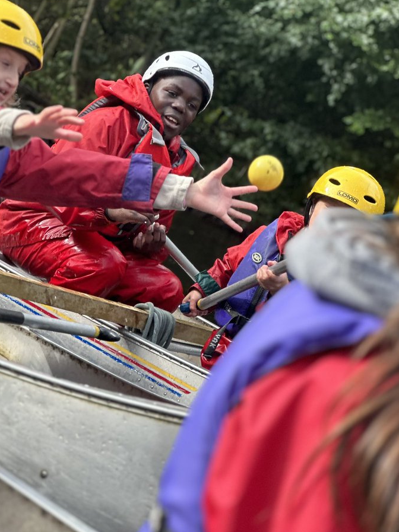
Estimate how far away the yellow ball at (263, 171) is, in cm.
577.3
